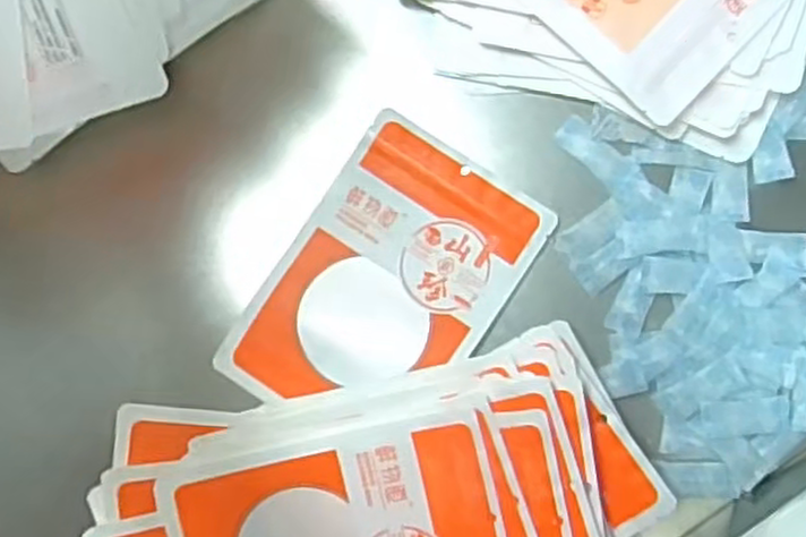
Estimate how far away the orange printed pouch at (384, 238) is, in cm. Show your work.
Endpoints: (443, 143), (267, 401)
True size ~ 24.3 cm
Size in pixels = sqrt((443 - 267)**2 + (401 - 143)**2) = 312 px
Focal length ~ 820 px
Distance = focal length * true size / size in pixels = 820 * 24.3 / 312 = 63.9 cm
